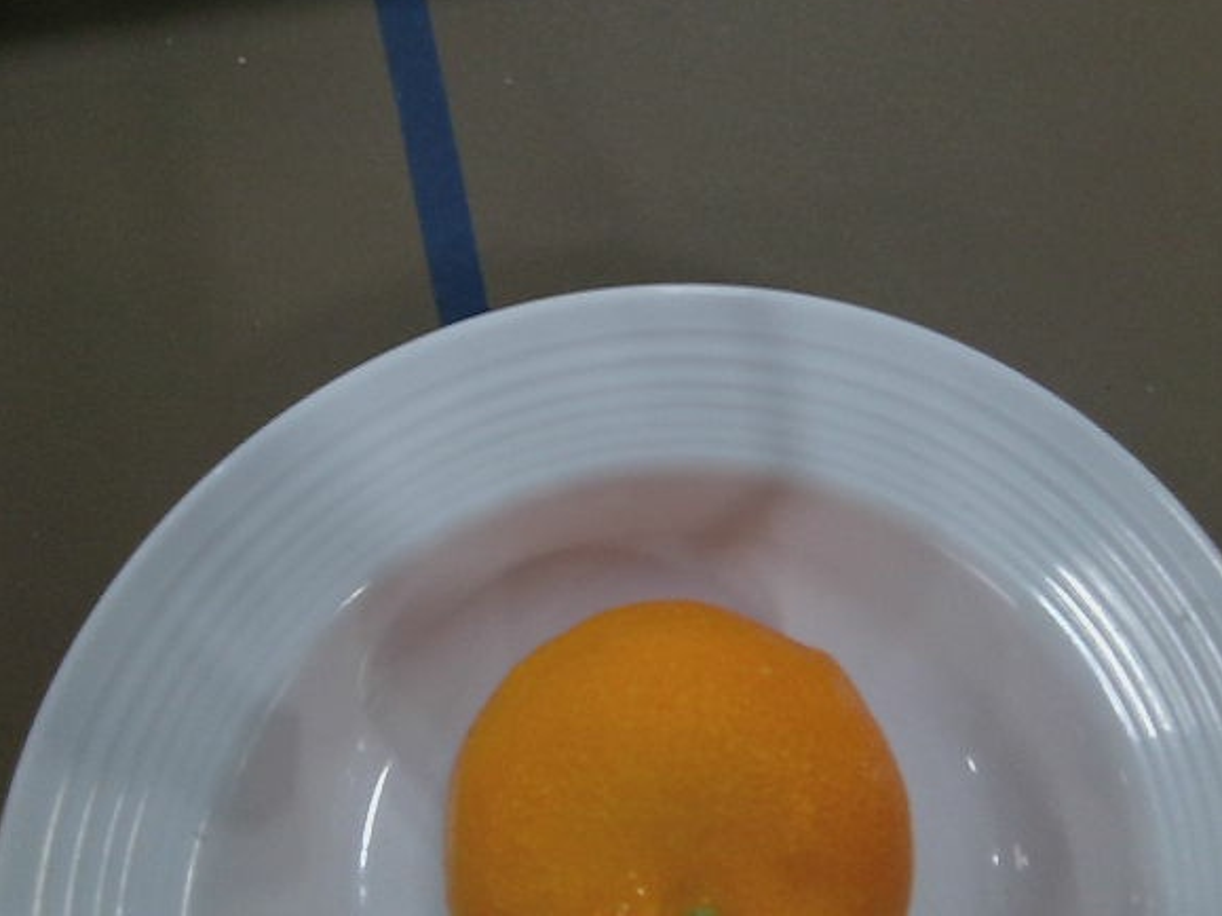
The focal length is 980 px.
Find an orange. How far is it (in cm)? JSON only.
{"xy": [678, 769], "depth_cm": 14.5}
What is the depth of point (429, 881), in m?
0.17
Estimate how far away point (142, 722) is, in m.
0.16
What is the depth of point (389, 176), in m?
0.20
